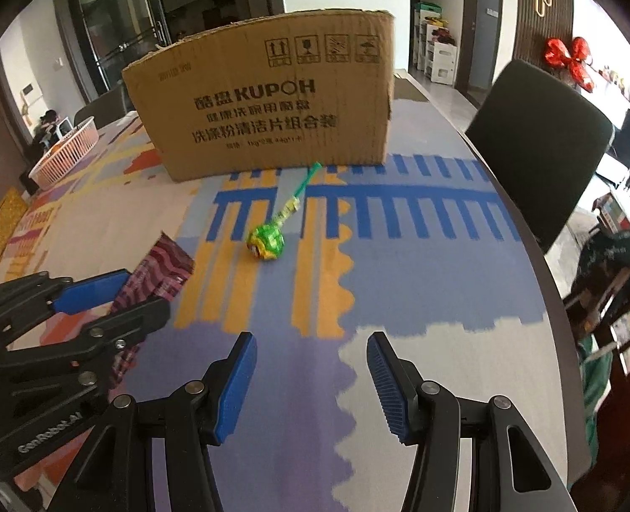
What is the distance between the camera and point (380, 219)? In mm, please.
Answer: About 199 mm from the camera.
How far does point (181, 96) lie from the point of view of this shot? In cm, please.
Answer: The camera is 17.0 cm from point (181, 96).
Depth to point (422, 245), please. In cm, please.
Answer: I'd estimate 18.1 cm.
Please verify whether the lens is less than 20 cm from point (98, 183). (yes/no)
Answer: No
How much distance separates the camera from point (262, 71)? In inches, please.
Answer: 6.2 in from the camera.
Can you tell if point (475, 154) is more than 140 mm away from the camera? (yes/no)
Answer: Yes
